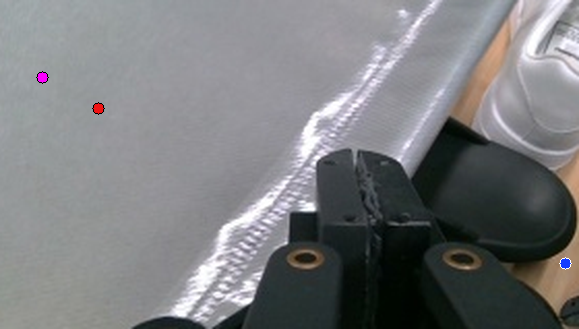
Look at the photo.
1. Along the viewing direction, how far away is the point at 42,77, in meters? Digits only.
0.145
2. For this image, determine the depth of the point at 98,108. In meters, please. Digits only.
0.135
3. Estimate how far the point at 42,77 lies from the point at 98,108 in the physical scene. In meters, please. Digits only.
0.026
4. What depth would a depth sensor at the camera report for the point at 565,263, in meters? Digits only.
0.324
